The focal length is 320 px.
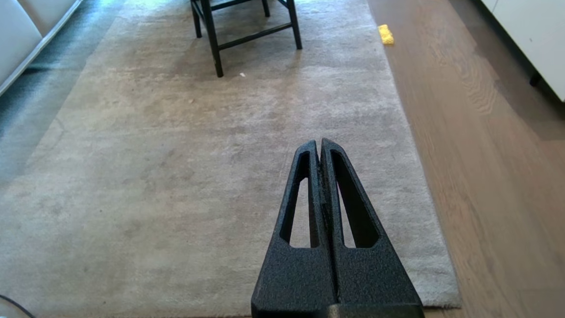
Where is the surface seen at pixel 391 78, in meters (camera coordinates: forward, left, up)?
(1.311, -0.454, 0.332)

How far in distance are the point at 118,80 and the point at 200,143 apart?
613mm

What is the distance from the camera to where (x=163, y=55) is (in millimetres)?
1568

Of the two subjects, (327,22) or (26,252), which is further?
(327,22)

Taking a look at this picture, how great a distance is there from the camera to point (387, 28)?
1548mm

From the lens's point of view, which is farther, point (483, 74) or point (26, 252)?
point (483, 74)

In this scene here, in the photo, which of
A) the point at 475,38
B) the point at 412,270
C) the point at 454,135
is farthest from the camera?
the point at 475,38

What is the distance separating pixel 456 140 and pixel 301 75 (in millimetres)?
667

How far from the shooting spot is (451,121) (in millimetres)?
1137

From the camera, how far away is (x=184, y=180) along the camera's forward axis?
3.544ft

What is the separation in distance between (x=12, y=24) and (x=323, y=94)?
1306mm

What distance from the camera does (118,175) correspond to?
1.12m

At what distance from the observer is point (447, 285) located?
780 millimetres

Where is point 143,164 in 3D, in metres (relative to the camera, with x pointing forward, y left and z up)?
(1.145, 0.496, -0.022)

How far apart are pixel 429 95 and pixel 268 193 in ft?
2.47

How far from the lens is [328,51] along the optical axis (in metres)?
1.46

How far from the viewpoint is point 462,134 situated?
109.6 centimetres

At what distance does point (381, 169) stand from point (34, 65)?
1.74 m

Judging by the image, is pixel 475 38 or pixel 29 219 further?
pixel 475 38

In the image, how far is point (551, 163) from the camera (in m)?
0.99

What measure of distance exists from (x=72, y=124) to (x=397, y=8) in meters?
1.65

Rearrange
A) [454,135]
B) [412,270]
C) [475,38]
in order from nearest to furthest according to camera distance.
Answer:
[412,270] < [454,135] < [475,38]

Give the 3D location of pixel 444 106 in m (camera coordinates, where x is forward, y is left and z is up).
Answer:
(1.189, -0.617, 0.200)
